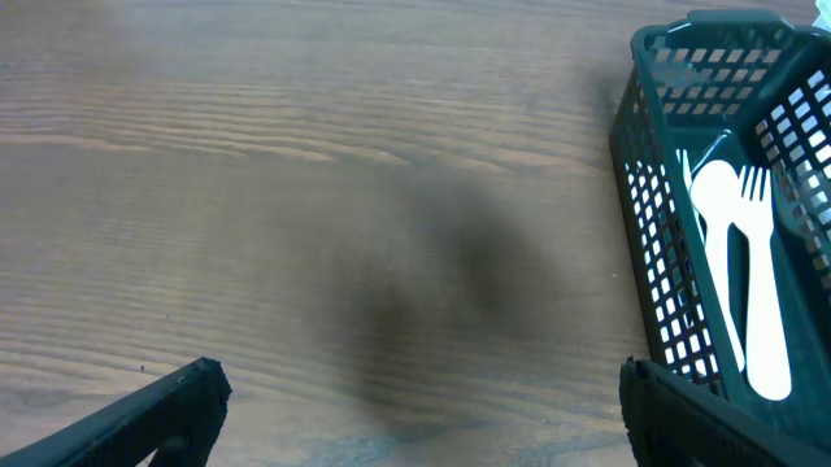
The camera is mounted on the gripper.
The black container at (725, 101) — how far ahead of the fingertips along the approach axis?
25.7 centimetres

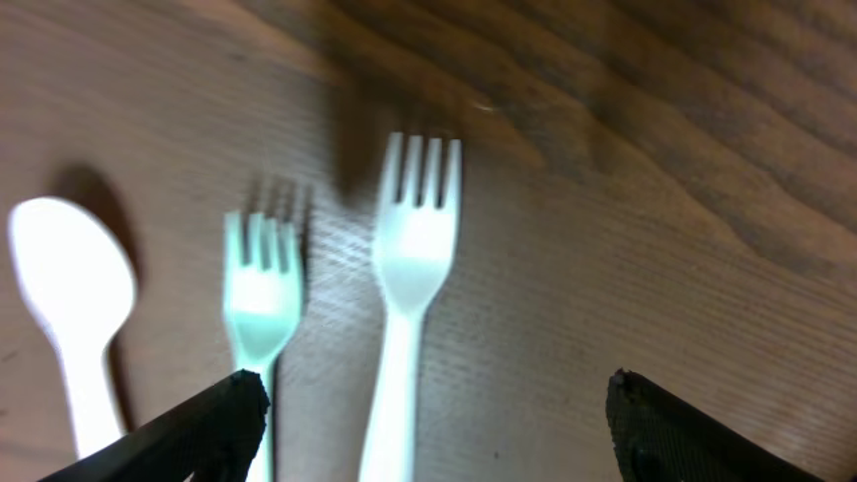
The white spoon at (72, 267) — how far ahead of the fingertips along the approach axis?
5.0 centimetres

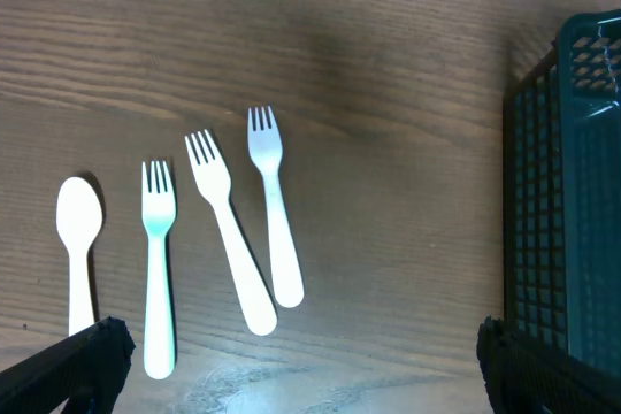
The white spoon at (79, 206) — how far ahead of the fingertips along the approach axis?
18.3 centimetres

